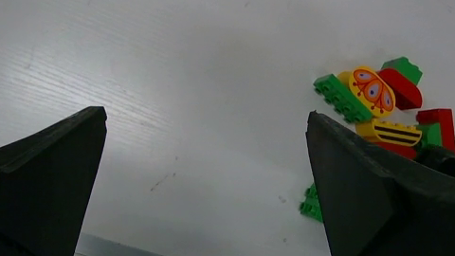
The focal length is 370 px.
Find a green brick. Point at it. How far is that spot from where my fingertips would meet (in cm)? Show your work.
Where the fingertips would meet: pixel (203, 119), depth ≈ 14.9 cm
Green brick: pixel (336, 93), depth ≈ 39.1 cm
Ahead = object depth - fingertip depth = 39.1 - 14.9 = 24.2 cm
Right of the fingertips ≈ 12.9 cm
Down from the fingertips ≈ 0.0 cm
Distance = sqrt(ahead^2 + right^2 + down^2) = sqrt(24.2^2 + 12.9^2 + 0.0^2) = 27.4 cm
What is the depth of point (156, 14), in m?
0.384
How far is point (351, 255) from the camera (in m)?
0.099
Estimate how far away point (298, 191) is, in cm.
38.9
